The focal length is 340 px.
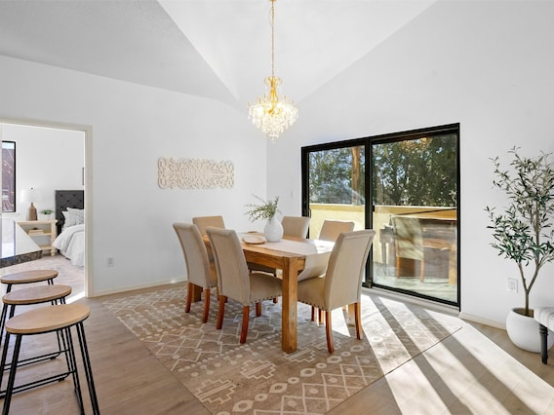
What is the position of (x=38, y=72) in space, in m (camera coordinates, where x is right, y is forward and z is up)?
(-2.61, 3.83, 1.48)

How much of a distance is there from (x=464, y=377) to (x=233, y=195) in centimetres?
403

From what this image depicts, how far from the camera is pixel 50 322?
62.9 inches

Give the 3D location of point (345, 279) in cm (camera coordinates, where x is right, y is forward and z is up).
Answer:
(57, 279, -59)

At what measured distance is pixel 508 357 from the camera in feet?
8.48

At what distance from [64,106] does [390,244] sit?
4.20 metres

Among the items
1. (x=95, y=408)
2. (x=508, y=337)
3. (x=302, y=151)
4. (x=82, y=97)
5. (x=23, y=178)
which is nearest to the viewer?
(x=95, y=408)

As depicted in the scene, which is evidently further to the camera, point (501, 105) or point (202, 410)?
point (501, 105)

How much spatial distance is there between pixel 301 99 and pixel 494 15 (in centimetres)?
267

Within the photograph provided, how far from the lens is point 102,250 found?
14.1ft

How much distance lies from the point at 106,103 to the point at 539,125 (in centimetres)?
462

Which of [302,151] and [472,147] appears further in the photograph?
[302,151]

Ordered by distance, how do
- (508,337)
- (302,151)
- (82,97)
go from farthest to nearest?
(302,151), (82,97), (508,337)

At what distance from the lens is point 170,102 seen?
4.80 meters

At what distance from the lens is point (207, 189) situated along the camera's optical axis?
5225 millimetres

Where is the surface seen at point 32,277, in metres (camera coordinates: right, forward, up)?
(-1.68, 2.40, -0.48)

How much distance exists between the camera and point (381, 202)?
4.32m

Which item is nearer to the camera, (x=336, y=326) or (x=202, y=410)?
(x=202, y=410)

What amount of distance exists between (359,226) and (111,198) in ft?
10.6

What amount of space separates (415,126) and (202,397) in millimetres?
3372

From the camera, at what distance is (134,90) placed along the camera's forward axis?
447cm

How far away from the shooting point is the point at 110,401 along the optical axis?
2087 millimetres

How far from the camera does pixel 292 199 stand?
5.50 metres
